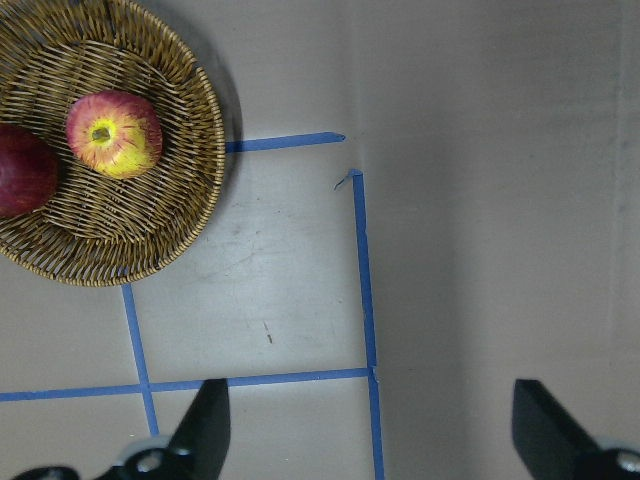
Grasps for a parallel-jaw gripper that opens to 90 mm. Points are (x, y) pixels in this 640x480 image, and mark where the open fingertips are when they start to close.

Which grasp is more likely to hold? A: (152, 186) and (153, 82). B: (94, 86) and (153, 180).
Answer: B

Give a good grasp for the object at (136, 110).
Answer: [[111, 78], [126, 188]]

